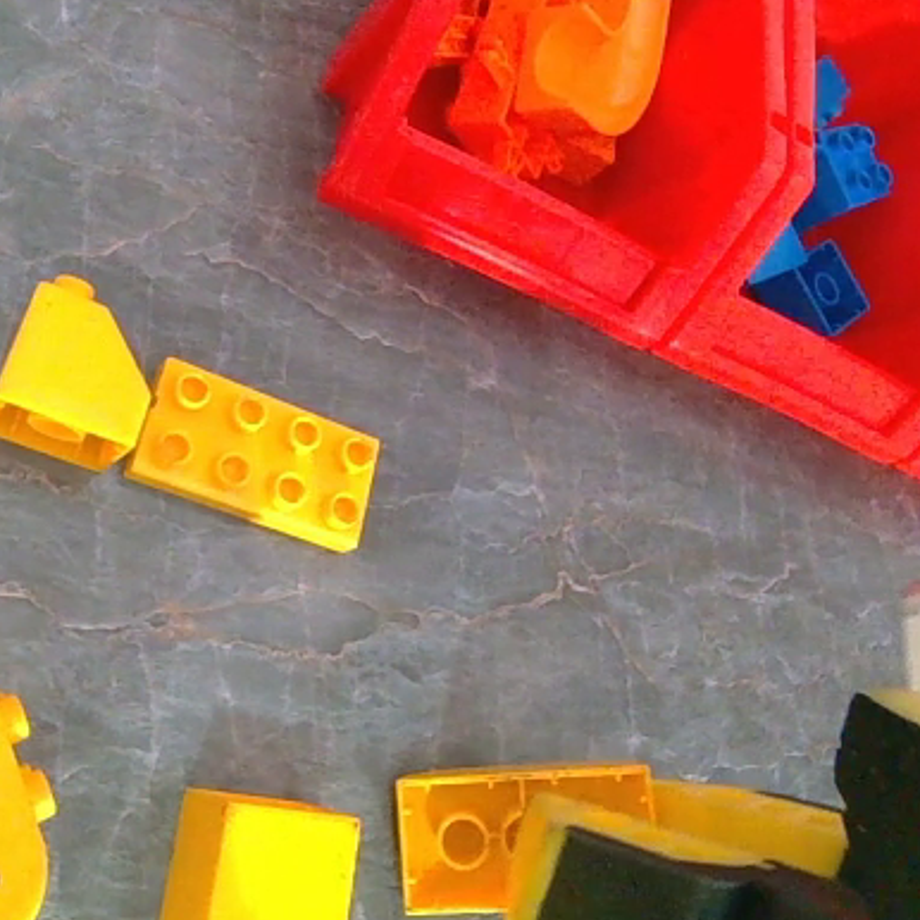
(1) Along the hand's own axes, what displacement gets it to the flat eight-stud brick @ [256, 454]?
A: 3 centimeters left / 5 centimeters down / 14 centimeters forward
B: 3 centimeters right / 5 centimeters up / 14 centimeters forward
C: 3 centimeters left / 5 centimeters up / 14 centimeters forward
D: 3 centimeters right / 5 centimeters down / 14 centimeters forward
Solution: A
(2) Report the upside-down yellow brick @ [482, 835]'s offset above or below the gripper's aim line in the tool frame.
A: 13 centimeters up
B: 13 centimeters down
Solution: B
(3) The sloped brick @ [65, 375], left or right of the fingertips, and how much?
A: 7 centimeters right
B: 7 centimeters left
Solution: B
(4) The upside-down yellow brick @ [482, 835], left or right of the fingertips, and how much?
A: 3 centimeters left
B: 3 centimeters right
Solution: B
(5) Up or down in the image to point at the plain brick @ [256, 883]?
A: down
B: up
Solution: A
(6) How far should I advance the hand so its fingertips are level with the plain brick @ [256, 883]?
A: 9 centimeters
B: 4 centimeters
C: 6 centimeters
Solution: C
